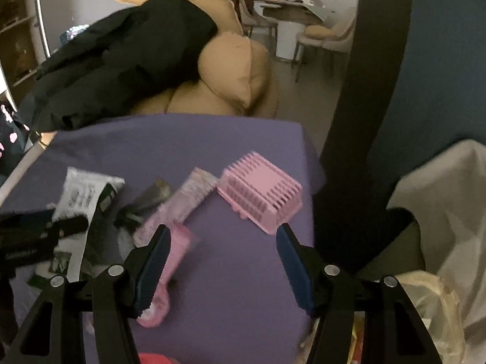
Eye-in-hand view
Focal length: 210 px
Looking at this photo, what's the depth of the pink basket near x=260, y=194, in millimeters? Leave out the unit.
199
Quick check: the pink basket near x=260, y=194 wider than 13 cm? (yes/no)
No
